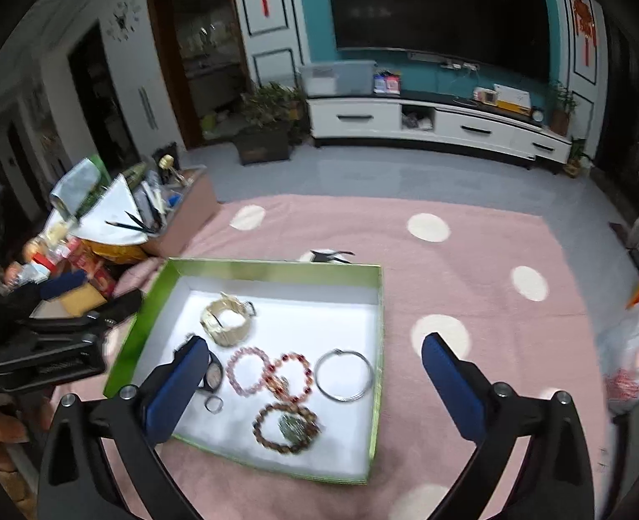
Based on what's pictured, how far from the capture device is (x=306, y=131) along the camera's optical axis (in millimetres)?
1781

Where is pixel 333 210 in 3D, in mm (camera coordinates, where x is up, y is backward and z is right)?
(88, -451, 24)

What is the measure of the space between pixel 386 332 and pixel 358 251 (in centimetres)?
13.6

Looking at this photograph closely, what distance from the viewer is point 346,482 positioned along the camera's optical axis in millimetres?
127

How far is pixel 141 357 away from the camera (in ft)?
0.797

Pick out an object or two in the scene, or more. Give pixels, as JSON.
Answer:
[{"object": "bracelets", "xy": [270, 370]}]

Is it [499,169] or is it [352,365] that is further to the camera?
[499,169]

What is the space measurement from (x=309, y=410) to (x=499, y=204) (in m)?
1.425

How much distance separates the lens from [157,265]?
0.399 m

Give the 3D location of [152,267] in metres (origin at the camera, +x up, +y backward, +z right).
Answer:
(-0.013, -0.391, -0.299)

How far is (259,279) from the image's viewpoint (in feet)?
0.997

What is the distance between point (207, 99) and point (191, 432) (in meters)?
3.351

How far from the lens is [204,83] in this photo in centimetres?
232.3

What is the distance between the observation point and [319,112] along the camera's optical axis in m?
1.497

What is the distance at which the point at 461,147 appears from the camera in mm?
1468

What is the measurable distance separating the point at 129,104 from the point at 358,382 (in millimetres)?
3194

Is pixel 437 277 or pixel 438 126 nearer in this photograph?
pixel 437 277

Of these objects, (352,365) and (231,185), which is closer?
(352,365)
